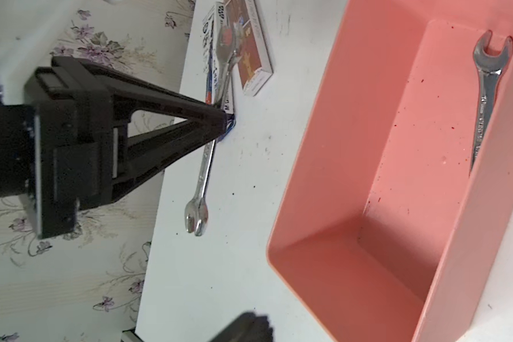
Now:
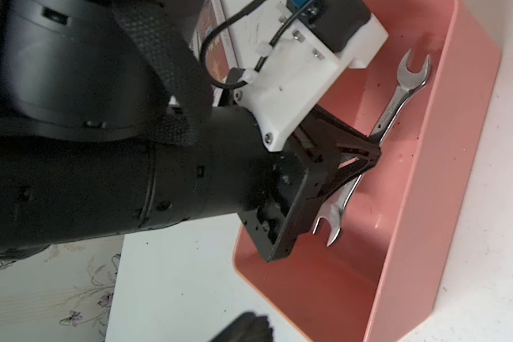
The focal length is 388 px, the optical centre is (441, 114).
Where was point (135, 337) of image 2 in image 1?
[163, 325]
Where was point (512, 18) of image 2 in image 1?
out of view
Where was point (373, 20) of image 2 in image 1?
moved
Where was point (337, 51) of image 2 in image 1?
moved
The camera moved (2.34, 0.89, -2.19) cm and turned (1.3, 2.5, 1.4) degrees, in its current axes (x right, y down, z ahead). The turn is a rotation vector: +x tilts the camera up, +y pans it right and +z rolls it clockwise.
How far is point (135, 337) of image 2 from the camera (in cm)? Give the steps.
Match in image 1: (163, 325)
Lens distortion: small, but non-square pixels can throw off triangulation
Depth by eye ~ 54.8 cm
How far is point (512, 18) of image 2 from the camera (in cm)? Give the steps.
Match in image 1: out of view, so can't triangulate
Depth by eye ~ 31.0 cm
